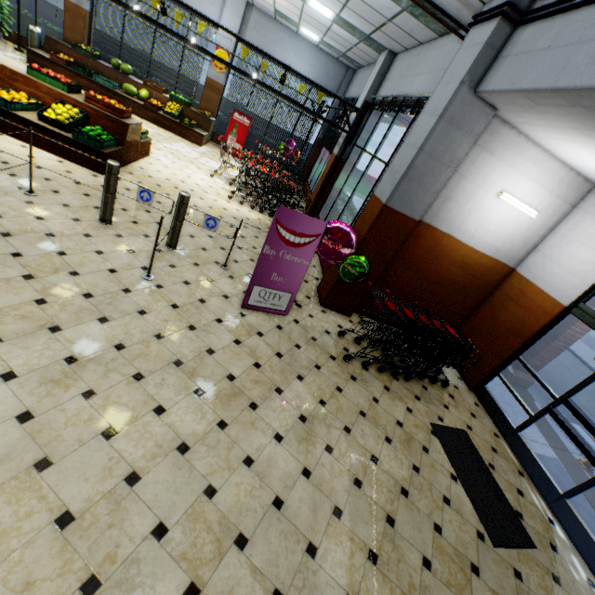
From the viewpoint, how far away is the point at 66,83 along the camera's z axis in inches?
245

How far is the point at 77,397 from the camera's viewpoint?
264 centimetres

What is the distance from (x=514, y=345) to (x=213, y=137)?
13.7 meters

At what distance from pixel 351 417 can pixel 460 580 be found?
1.78m

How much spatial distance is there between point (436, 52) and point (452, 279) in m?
4.30

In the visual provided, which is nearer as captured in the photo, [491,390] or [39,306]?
[39,306]

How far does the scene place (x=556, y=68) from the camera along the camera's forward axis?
9.60ft

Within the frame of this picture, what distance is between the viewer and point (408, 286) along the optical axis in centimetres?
606

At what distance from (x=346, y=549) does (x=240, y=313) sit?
3.09 m

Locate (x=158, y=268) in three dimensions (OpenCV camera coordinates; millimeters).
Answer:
(-2142, -451, 4586)

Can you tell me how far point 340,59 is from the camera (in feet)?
38.5

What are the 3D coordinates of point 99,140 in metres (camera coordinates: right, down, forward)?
(-3.90, -3.08, 5.85)

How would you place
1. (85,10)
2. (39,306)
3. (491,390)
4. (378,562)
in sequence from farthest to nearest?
(85,10) > (491,390) > (39,306) > (378,562)

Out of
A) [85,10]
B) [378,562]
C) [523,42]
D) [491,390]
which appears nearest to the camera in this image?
[378,562]

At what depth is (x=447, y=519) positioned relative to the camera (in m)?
3.36

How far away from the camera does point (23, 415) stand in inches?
93.2

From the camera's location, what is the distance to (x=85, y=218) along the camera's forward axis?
475 centimetres

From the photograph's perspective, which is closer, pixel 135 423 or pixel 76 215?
pixel 135 423

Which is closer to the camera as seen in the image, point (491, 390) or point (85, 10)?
point (491, 390)

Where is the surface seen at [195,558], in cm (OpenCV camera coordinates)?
(-74, 189, 215)

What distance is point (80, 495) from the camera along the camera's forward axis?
2.14 metres

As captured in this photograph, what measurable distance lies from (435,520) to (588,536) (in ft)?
7.70

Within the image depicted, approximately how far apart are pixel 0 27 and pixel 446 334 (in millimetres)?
17168
